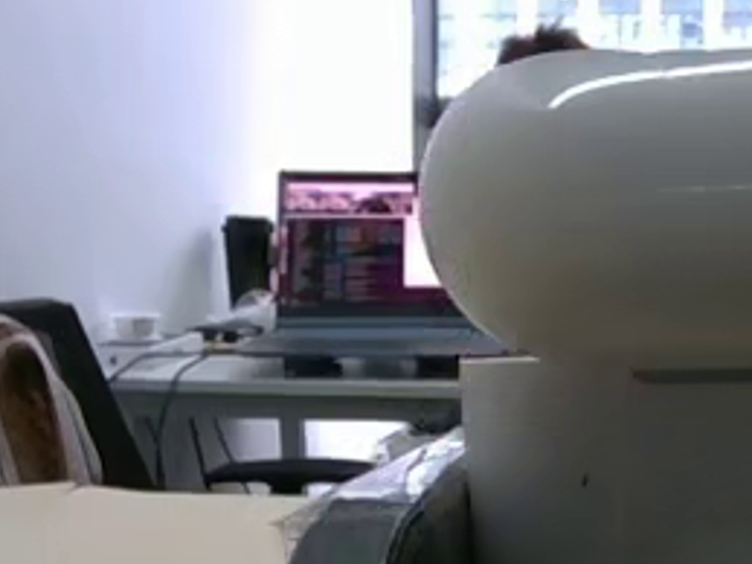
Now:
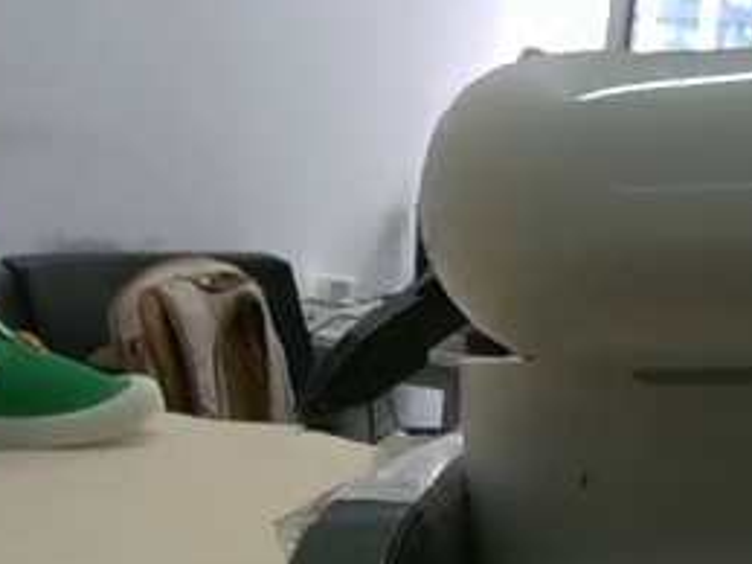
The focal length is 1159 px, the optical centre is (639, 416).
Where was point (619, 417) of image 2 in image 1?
moved
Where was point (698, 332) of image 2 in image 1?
on the gripper
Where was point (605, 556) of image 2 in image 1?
moved
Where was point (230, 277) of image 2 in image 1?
out of view
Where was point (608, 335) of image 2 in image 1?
on the gripper
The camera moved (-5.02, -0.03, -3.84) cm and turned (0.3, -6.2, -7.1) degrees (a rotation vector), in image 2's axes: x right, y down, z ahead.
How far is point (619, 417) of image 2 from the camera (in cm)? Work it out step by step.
In image 1: it moved, so can't triangulate
Depth by eye ≈ 8.6 cm
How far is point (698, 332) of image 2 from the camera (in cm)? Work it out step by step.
In image 1: it moves with the camera, so can't triangulate
Depth by eye ≈ 7.8 cm
